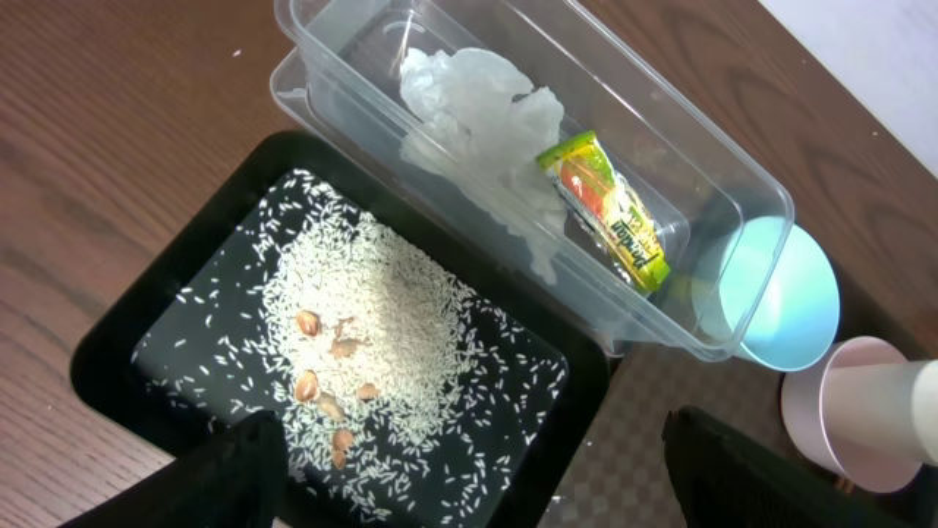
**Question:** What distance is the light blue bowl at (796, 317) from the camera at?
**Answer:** 39.7cm

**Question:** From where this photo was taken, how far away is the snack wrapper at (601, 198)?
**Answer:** 36.0cm

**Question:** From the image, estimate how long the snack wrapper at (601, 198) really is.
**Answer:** 13.4cm

